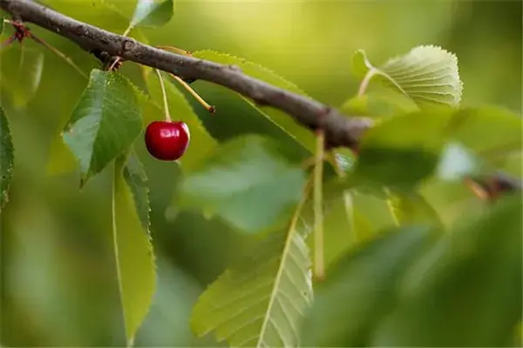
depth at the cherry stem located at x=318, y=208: 17.1 inches.
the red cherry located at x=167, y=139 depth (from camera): 19.9 inches.
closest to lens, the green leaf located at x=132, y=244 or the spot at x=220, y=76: The spot at x=220, y=76.
